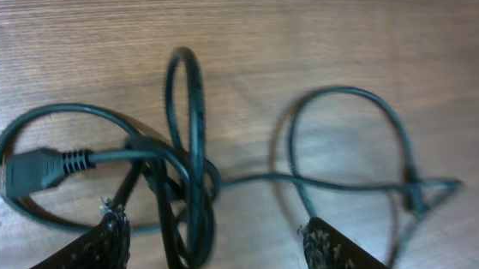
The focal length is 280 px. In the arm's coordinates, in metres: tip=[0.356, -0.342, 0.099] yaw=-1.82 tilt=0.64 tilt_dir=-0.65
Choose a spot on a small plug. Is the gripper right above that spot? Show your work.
Small plug: pixel (35, 170)
Going straight down, the gripper lands at: (208, 221)
Error right in the picture ≈ -0.074 m
Error up in the picture ≈ 0.019 m
Picture right, in the arm's axes = (cos(yaw), sin(yaw)) = (cos(-1.82), sin(-1.82)) = (-0.247, -0.969)
Picture up, in the arm's axes = (-sin(yaw), cos(yaw)) = (0.969, -0.247)
Move = error right · picture right + error up · picture up = -0.074 · (-0.247, -0.969) + 0.019 · (0.969, -0.247) = (0.037, 0.067) m
New position = tip + move = (0.356, -0.342) + (0.037, 0.067) = (0.393, -0.275) m
Length of the move = √(0.037² + 0.067²) = 0.077 m
Lined up (within 0.02 m)? 0.077 ≥ 0.02, so no
